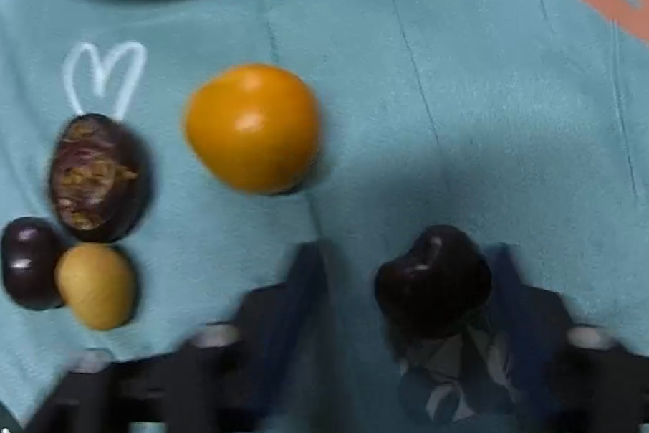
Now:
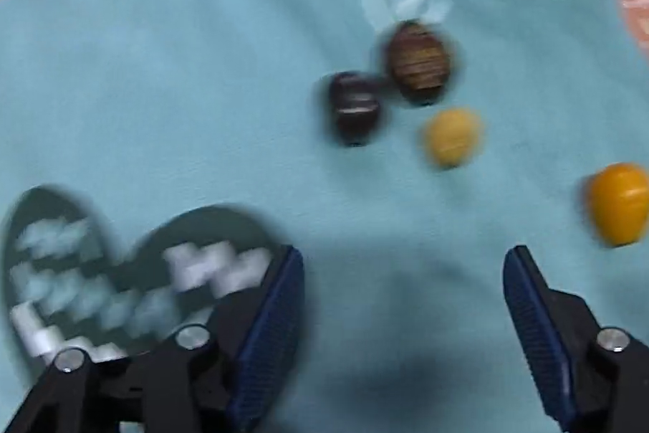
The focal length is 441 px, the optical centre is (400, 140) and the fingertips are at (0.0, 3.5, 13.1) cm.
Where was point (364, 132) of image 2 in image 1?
[33, 297]
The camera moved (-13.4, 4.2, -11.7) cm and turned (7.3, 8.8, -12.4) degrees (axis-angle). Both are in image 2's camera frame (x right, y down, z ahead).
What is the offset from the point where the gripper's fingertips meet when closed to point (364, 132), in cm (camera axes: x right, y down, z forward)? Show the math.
Same point in image 1: (33, 297)
Lens distortion: too large to triangulate
Depth by eye ≈ 19.2 cm
Right of the camera = (x - centre x) · depth / focal length = (364 - 400) · 19.2 / 441 = -1.6 cm
Down from the camera = (y - centre y) · depth / focal length = (132 - 140) · 19.2 / 441 = -0.3 cm
Offset = (right, down, depth) - fingertips = (-1.6, -0.3, 19.2) - (0.0, 3.5, 13.1) = (-1.6, -3.8, 6.1) cm
Between the fingers? no
